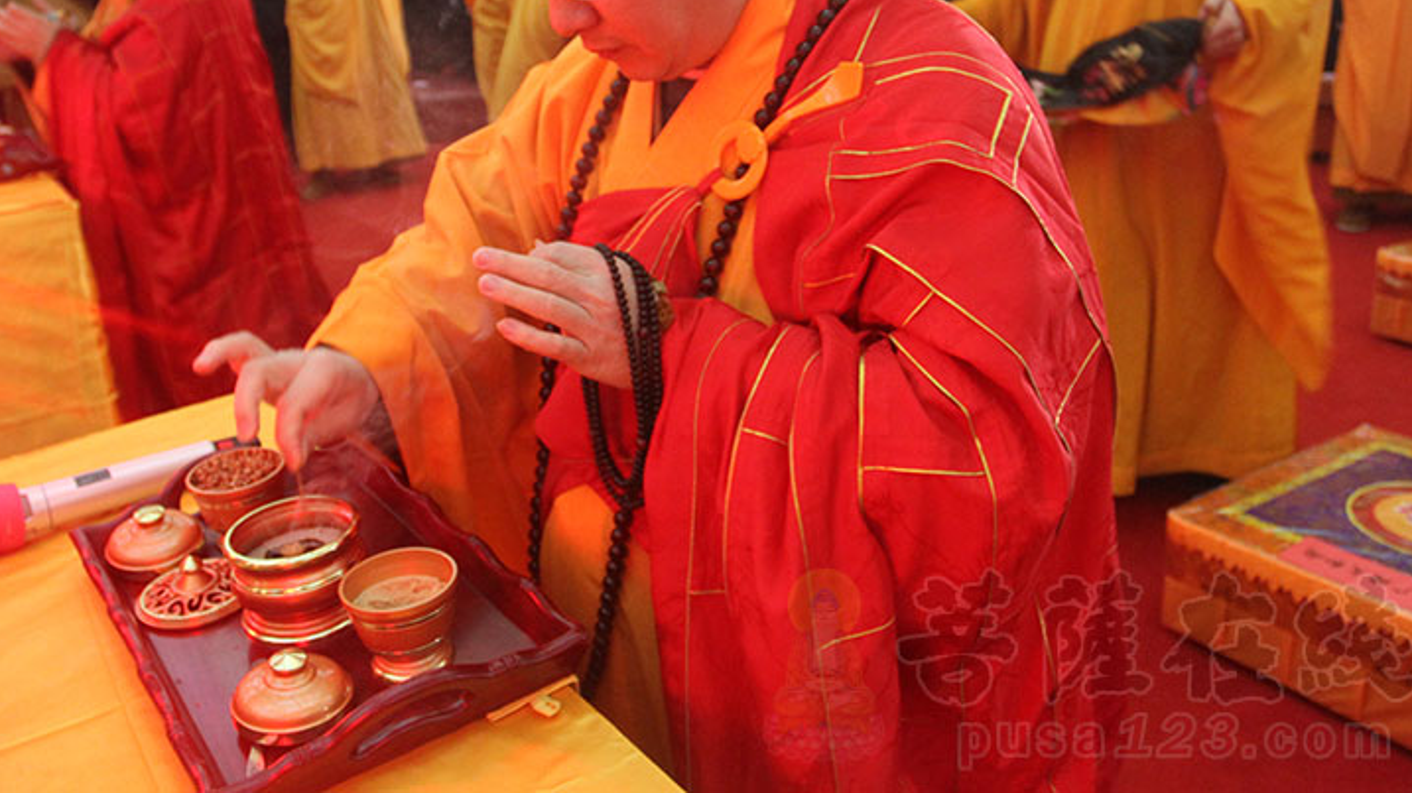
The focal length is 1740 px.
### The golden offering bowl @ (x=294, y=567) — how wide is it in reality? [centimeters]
9 centimeters

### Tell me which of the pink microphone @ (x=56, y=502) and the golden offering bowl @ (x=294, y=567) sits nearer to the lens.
The golden offering bowl

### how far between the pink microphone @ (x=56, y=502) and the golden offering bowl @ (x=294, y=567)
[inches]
11 inches

